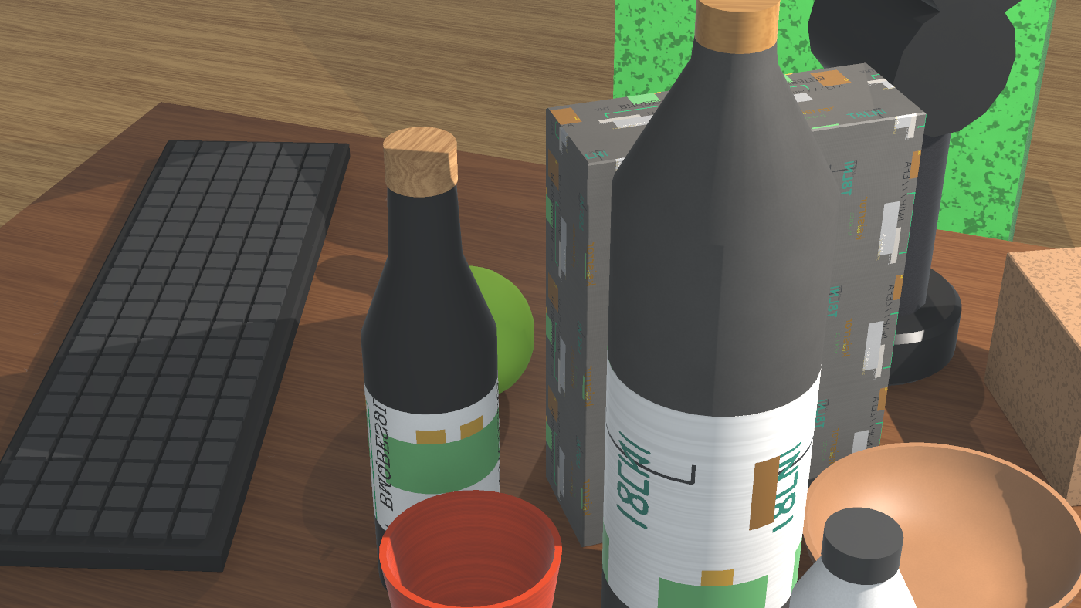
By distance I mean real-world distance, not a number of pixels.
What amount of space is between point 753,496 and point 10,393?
0.46m

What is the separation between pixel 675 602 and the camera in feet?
2.23

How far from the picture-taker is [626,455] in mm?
657

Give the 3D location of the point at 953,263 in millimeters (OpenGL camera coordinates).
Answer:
(263, 26, -1017)

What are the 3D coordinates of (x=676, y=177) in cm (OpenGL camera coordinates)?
(5.0, 4.6, -58.5)

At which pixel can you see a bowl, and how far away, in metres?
(959, 525), 0.793 metres

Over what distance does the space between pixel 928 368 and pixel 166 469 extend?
422mm

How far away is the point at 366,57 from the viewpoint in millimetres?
3317

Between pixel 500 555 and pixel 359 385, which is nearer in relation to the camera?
pixel 500 555

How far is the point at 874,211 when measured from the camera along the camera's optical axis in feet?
2.41

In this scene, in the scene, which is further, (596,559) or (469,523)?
(596,559)

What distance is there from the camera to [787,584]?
694 millimetres

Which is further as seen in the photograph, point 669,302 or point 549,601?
point 549,601

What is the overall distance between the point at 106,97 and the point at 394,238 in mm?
2644

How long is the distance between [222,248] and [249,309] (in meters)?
0.07

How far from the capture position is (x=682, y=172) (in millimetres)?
584

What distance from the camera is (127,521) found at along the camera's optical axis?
0.78 metres

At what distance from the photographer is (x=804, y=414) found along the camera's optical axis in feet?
2.11
